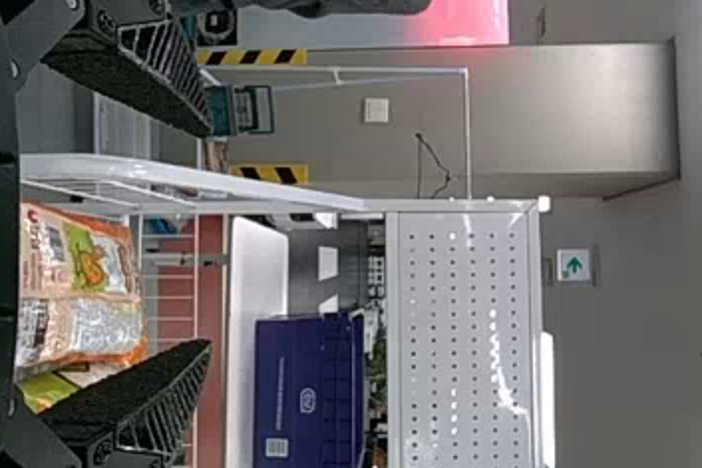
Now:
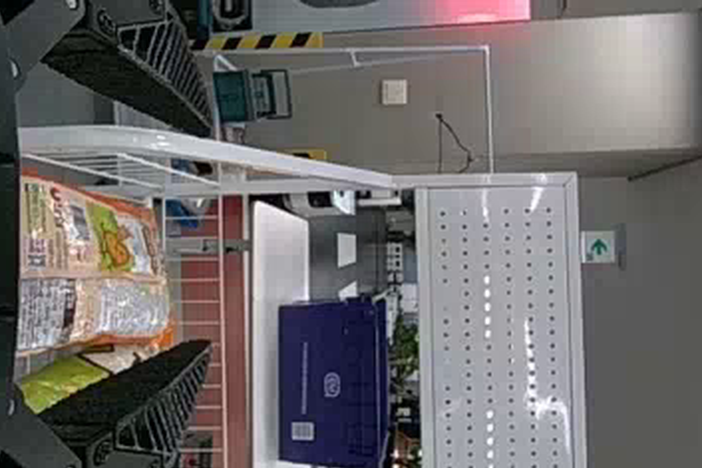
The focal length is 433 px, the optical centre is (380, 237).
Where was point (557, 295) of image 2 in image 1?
[519, 316]
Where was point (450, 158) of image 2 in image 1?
[429, 176]
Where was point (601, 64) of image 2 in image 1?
[575, 89]
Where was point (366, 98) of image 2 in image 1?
[349, 116]
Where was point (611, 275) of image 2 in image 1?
[586, 293]
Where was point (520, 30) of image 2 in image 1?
[498, 55]
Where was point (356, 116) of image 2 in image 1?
[339, 133]
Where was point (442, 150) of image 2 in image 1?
[421, 168]
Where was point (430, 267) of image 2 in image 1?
[399, 289]
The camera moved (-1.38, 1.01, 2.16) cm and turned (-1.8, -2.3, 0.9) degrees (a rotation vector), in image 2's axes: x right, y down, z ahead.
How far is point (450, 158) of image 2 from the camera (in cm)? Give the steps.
Match in image 1: (429, 176)
Lens distortion: small
Corrected for the turn = (429, 176) rotated by (1.8, 2.3, -0.9) degrees = (446, 161)
Parallax in x = 446 - 450 = -4 px, too small to triangulate
Depth by eye ≈ 220.1 cm
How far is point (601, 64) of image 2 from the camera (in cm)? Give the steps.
Match in image 1: (575, 89)
Lens distortion: small
Corrected for the turn = (575, 89) rotated by (1.8, 2.3, -0.9) degrees = (596, 67)
Parallax in x = 596 - 601 = -5 px, too small to triangulate
Depth by eye ≈ 213.0 cm
